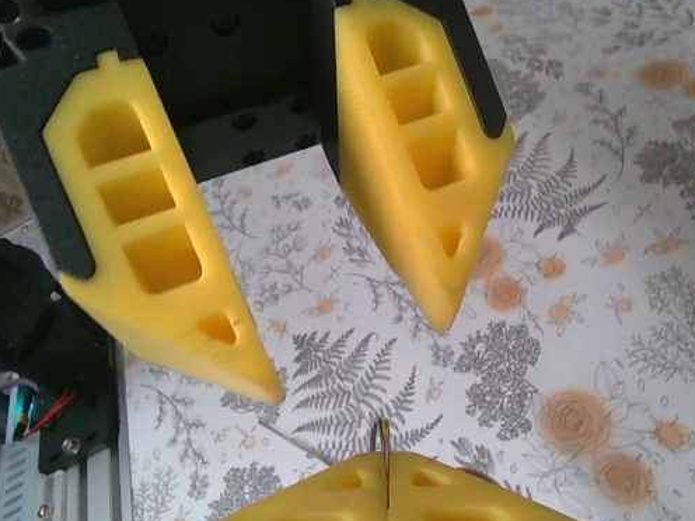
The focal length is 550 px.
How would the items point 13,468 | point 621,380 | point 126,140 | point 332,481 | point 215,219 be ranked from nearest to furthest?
1. point 332,481
2. point 126,140
3. point 621,380
4. point 13,468
5. point 215,219

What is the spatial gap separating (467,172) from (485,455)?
27.4cm

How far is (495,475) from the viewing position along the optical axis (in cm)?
32.5

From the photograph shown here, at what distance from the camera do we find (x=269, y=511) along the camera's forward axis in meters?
0.071

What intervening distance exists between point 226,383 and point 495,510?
0.050 m

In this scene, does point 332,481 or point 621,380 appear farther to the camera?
point 621,380

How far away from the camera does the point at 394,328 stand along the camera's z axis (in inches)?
16.43

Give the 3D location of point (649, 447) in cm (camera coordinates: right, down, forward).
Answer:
(17.4, 10.8, 30.1)

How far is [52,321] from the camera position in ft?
1.548

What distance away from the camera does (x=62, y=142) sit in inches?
3.73

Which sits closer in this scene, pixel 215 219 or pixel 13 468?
pixel 13 468

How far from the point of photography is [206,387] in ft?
1.490

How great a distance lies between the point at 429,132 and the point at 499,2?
61.2 centimetres

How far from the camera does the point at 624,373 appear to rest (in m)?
0.331

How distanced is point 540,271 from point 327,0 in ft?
1.076

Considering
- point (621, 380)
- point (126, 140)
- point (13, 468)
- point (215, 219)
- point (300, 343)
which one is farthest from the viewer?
point (215, 219)

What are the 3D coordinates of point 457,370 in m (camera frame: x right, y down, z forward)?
(0.077, 0.077, 0.376)

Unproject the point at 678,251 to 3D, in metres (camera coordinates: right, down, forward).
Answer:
(0.229, -0.006, 0.364)

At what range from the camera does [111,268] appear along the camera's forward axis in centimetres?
9.2

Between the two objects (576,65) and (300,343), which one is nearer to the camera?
(300,343)

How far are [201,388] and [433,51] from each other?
0.402 meters

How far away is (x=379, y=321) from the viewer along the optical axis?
0.427 metres

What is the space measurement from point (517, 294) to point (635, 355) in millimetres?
90
